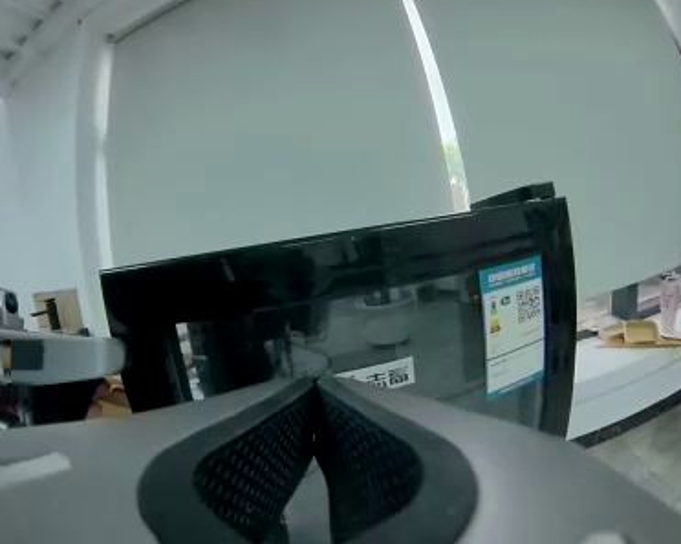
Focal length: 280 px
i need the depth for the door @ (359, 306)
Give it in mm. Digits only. 176
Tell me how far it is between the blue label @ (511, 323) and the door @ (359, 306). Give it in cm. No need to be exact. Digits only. 15
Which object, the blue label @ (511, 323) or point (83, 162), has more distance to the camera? point (83, 162)
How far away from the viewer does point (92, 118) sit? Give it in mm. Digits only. 1121
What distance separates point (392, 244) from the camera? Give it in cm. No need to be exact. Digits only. 17
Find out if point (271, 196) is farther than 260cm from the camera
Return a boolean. false
